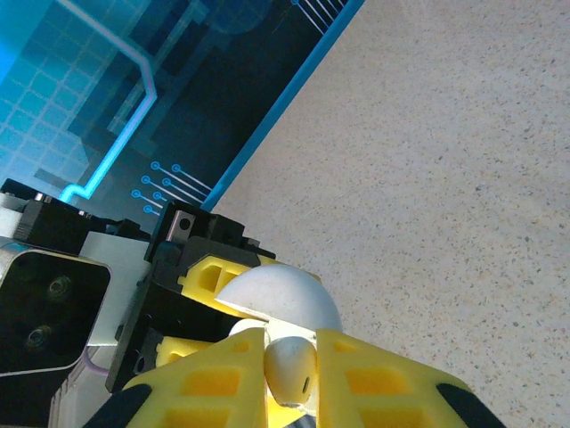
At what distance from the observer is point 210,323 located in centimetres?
17.2

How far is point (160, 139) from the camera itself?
72.0 centimetres

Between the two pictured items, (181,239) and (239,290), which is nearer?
(239,290)

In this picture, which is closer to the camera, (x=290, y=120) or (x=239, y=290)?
(x=239, y=290)

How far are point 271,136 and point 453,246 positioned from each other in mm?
458

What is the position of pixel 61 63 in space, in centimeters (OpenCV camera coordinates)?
(-39.1, -26.7, 59.8)

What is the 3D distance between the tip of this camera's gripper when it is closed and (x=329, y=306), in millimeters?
17

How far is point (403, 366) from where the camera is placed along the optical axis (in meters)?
0.069

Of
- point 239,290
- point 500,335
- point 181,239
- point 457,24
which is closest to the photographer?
point 239,290

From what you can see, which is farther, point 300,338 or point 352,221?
point 352,221

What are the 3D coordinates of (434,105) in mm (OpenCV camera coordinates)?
(189, -143, 443)

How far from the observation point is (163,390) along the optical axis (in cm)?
6.2

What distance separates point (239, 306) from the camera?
10.6cm

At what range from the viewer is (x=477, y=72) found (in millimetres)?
418

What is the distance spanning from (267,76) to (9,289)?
0.732 m

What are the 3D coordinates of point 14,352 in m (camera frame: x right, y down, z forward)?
(-0.089, 0.044, 0.114)

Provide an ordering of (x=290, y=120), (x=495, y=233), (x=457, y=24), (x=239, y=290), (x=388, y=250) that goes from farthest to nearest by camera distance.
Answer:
(x=290, y=120), (x=457, y=24), (x=388, y=250), (x=495, y=233), (x=239, y=290)

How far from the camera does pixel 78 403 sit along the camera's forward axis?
2.515ft

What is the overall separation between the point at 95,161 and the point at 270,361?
72.1cm

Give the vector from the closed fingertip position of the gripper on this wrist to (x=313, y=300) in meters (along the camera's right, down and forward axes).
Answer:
(0.006, -0.011, 0.007)

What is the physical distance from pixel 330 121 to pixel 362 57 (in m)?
0.135

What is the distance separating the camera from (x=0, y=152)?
24.03 inches

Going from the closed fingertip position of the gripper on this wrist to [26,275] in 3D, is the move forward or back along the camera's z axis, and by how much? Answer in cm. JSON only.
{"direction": "forward", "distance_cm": 2.1}

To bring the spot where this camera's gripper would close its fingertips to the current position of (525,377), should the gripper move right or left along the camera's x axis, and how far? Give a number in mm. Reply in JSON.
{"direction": "right", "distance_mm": 178}

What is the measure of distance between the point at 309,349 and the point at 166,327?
0.332 feet

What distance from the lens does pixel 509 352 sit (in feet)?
0.892

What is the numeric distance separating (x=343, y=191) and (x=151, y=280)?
36.4 cm
